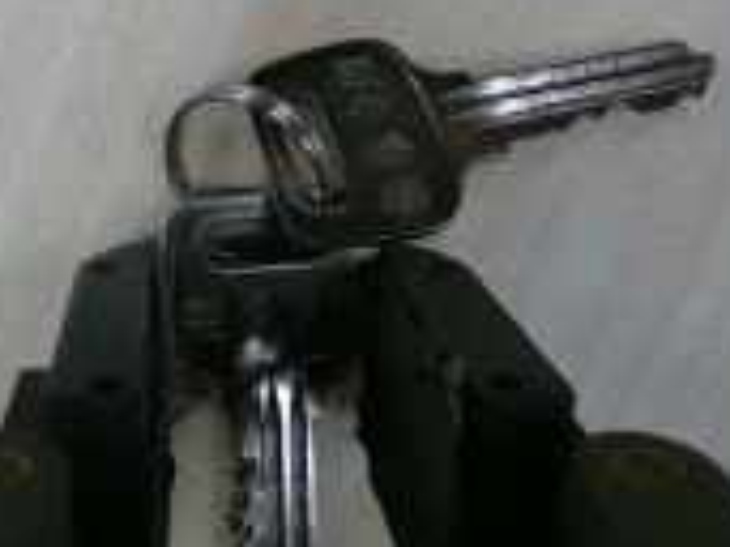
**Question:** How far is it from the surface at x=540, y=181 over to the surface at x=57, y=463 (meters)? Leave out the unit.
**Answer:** 0.066

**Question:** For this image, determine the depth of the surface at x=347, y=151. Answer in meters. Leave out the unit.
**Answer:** 0.083

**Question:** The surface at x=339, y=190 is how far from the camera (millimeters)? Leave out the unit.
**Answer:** 84

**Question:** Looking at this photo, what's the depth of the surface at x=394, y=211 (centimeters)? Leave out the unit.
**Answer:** 8.5

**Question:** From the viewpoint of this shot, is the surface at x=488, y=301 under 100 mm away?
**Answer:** Yep

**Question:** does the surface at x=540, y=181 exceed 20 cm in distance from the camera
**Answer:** Nope

